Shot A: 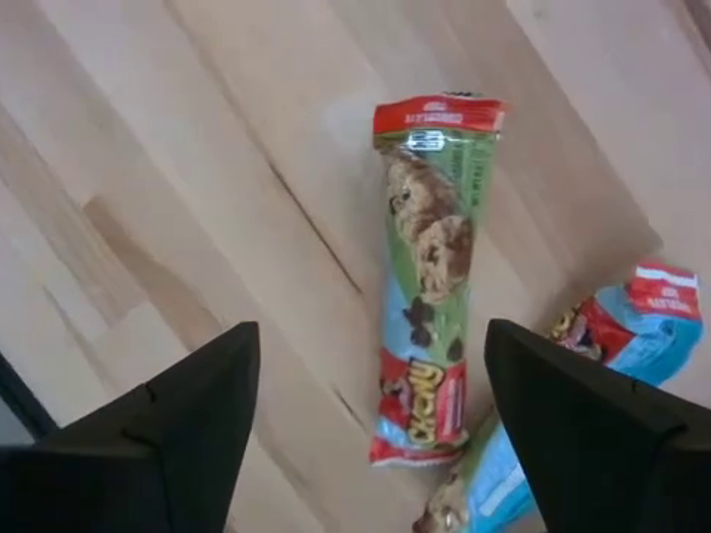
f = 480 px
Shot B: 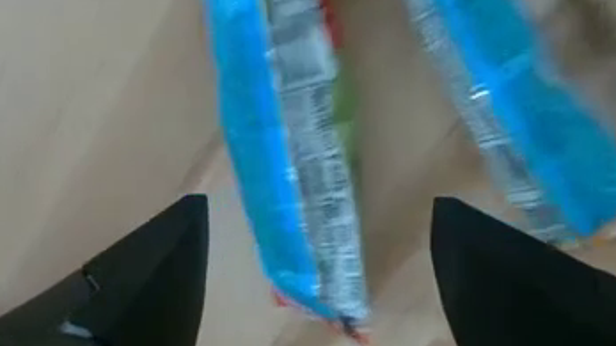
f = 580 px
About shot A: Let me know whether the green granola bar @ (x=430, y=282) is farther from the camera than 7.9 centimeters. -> Yes.
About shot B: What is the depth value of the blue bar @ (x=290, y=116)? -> I'd estimate 14.6 centimeters.
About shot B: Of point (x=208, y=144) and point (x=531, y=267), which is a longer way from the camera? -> Point (x=208, y=144), by depth.
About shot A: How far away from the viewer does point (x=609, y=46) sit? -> The camera is 14.4 centimeters from point (x=609, y=46).
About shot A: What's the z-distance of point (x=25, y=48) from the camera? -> The depth is 18.7 centimeters.
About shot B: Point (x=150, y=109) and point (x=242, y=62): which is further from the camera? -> It's point (x=150, y=109).
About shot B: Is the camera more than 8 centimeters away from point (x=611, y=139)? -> Yes.
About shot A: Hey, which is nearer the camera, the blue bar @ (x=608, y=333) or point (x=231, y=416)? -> Looks like point (x=231, y=416).
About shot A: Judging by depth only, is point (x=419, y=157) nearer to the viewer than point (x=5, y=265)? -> Yes.
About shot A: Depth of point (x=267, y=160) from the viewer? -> Depth: 17.7 centimeters.
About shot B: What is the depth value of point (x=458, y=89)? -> About 14.8 centimeters from the camera.
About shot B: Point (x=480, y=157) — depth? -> The depth is 17.5 centimeters.
